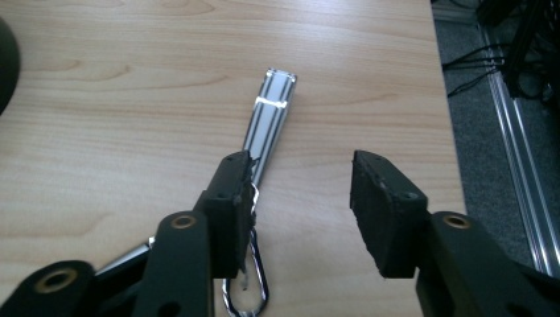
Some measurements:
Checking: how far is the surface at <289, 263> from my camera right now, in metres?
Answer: Somewhere near 0.149 metres.
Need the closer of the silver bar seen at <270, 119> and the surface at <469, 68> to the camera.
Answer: Going with the silver bar seen at <270, 119>.
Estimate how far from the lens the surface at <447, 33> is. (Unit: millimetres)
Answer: I'd say 1114 millimetres.
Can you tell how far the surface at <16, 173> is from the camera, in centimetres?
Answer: Depth: 15.9 centimetres.
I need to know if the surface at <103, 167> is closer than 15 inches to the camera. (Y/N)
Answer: Y
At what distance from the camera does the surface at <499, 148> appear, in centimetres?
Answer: The camera is 94.4 centimetres from the surface at <499, 148>.
